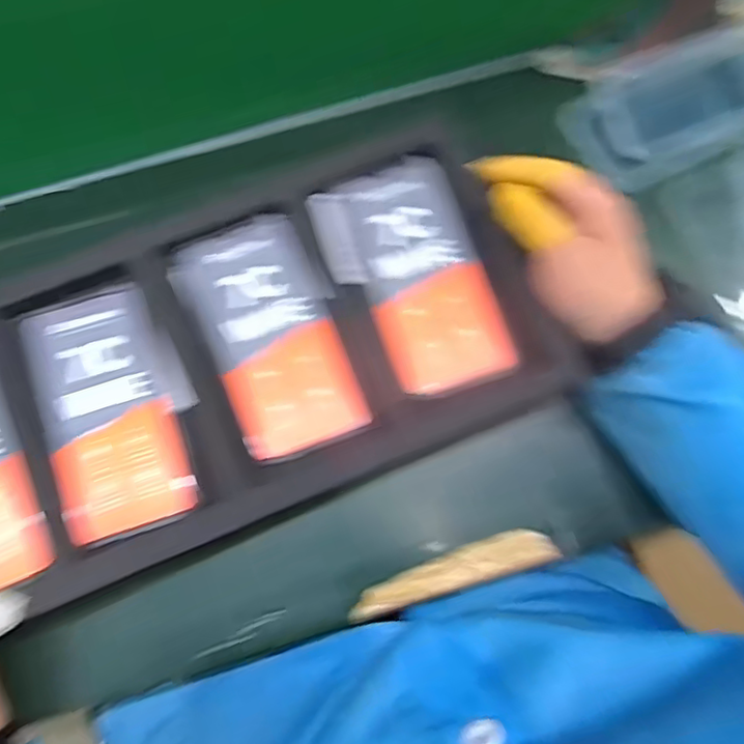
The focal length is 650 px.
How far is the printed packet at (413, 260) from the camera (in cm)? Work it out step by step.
Opposite edges: (367, 174), (457, 389)
True span ≈ 16.3 cm
Apparent span = √((457 − 367)² + (389 − 174)²) = 233 px
Distance = focal length × true span ÷ apparent span = 650 × 16.3 ÷ 233 = 45.5 cm
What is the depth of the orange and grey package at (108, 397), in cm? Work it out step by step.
Opposite edges: (90, 293), (145, 528)
True span ≈ 16.1 cm
Apparent span = √((145 − 90)² + (528 − 293)²) = 241 px
Distance = focal length × true span ÷ apparent span = 650 × 16.1 ÷ 241 = 43.4 cm
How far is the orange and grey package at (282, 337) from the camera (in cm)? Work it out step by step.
Opposite edges: (221, 230), (322, 445)
True span ≈ 16.4 cm
Apparent span = √((322 − 221)² + (445 − 230)²) = 238 px
Distance = focal length × true span ÷ apparent span = 650 × 16.4 ÷ 238 = 44.8 cm
